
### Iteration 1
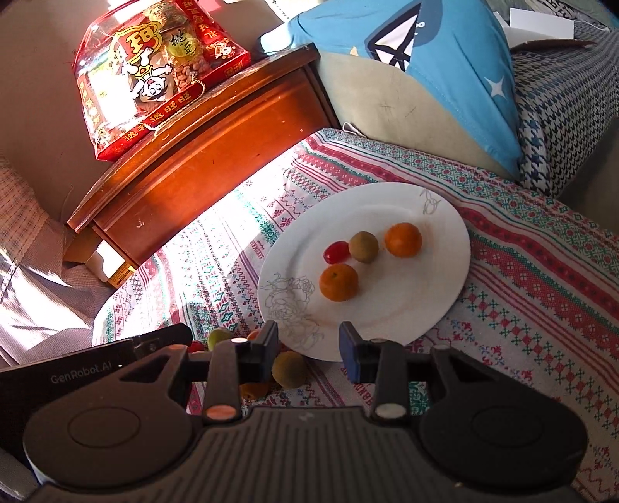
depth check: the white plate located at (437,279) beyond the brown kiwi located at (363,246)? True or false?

False

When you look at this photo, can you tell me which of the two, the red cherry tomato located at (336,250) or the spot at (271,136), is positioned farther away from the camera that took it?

The spot at (271,136)


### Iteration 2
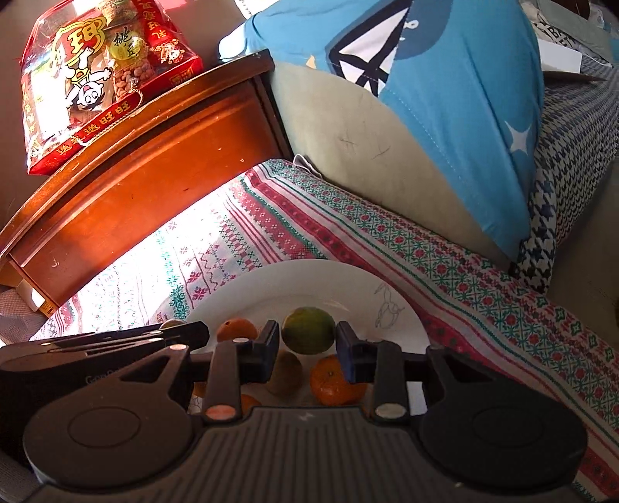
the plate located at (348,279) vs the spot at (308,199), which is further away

The spot at (308,199)

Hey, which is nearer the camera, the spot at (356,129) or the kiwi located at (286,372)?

The kiwi located at (286,372)

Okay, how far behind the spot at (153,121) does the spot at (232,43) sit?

86 mm

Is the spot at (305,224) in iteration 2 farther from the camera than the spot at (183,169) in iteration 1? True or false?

False

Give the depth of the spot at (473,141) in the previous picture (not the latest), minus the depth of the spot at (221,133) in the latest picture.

-92 mm

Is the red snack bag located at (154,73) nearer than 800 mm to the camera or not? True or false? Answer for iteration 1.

True

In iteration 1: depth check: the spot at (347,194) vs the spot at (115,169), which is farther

The spot at (115,169)

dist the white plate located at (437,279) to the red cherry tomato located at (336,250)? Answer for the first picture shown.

96 mm

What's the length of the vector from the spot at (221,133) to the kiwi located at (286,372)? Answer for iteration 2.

304 mm

